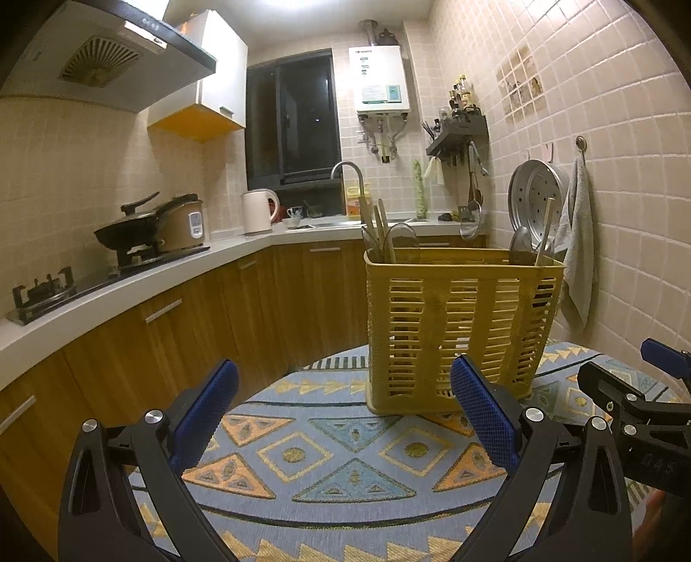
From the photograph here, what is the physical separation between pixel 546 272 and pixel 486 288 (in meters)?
0.065

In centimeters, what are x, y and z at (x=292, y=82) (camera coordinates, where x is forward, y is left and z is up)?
(151.8, 40.3, 150.5)

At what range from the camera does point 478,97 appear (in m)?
0.865

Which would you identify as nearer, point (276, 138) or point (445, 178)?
point (445, 178)

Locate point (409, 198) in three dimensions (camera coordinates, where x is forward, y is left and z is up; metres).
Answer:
(1.636, -0.409, 0.567)

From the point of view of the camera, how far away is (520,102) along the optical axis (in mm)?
581

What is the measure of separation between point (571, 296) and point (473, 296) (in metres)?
0.493

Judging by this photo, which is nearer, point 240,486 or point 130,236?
point 240,486

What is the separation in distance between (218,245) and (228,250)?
21.7 centimetres

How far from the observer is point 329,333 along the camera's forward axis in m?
1.332

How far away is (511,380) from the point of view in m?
0.215

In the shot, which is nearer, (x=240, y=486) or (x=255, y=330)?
(x=240, y=486)

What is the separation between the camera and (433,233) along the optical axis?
113.4cm

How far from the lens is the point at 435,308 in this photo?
19.5 cm

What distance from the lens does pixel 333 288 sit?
125.9 cm

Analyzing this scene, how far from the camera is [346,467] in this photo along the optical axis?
17.4cm

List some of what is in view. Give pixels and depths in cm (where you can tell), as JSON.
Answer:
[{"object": "blue patterned cloth", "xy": [346, 467], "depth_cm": 17.4}, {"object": "single chopstick", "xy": [546, 235]}, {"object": "spoon", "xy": [520, 247], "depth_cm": 23.1}, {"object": "yellow slatted utensil basket", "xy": [462, 329], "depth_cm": 19.8}]

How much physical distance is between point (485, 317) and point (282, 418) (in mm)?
205
